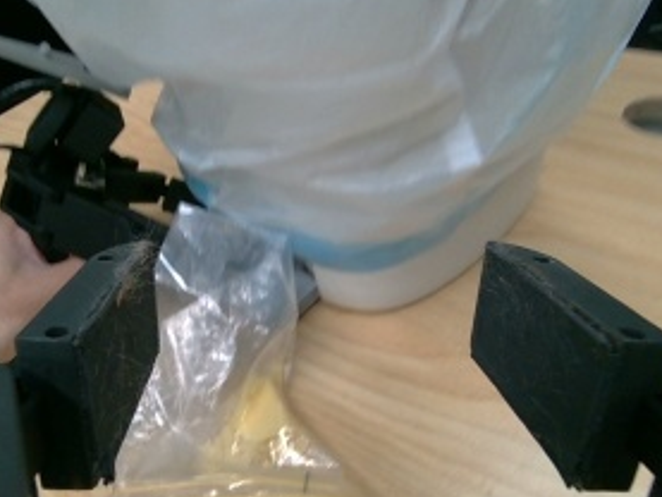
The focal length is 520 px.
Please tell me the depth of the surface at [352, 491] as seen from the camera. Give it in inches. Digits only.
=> 8.7
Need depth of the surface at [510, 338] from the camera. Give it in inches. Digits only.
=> 3.7
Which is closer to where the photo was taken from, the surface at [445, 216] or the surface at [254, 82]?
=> surface at [254, 82]
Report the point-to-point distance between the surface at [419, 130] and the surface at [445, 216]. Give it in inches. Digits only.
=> 2.1
